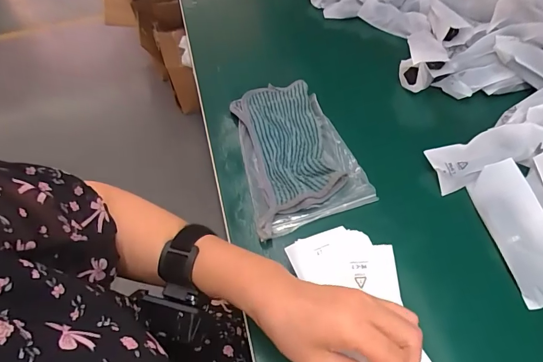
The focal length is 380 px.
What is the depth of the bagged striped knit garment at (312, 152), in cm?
50.8
